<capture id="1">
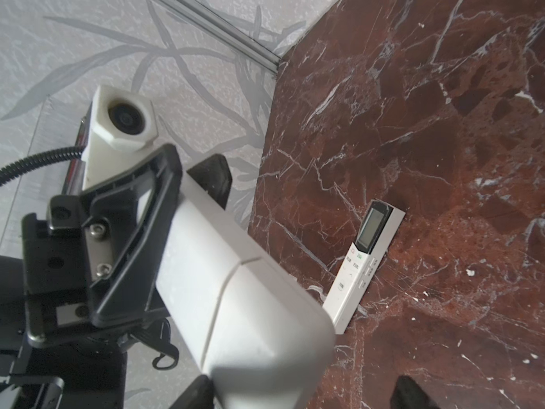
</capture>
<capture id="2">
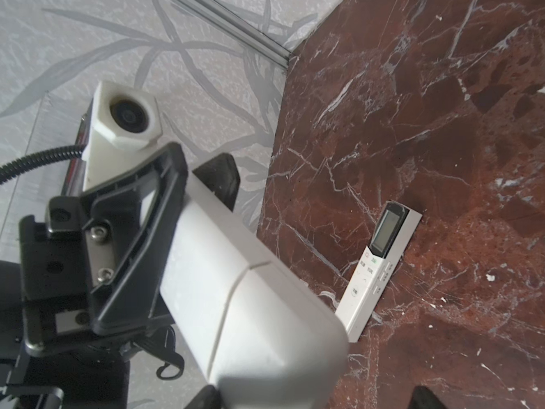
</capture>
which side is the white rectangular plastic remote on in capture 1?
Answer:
right
